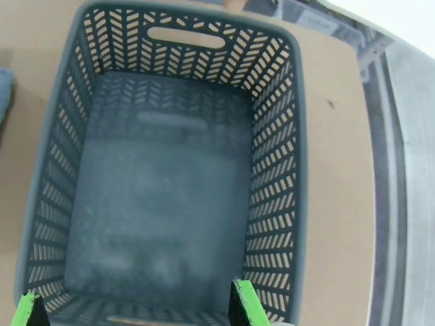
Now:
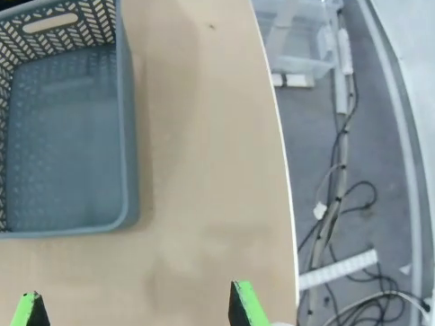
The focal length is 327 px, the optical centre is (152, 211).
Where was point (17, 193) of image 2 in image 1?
[85, 244]
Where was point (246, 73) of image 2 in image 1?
[355, 165]
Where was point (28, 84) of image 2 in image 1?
[117, 101]
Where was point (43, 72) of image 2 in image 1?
[140, 91]
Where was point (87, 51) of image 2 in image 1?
[201, 85]
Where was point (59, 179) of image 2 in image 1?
[148, 240]
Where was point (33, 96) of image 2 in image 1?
[124, 119]
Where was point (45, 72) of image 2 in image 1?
[143, 92]
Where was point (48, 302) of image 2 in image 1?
out of view
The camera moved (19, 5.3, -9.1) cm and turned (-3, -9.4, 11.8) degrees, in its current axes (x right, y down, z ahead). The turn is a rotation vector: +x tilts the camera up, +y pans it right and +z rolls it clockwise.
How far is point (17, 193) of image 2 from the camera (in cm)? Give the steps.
In image 1: (85, 244)
Lens distortion: too large to triangulate
Depth ~ 45.6 cm
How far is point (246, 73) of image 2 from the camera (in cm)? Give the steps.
In image 1: (355, 165)
Lens distortion: too large to triangulate
Depth ~ 43.2 cm
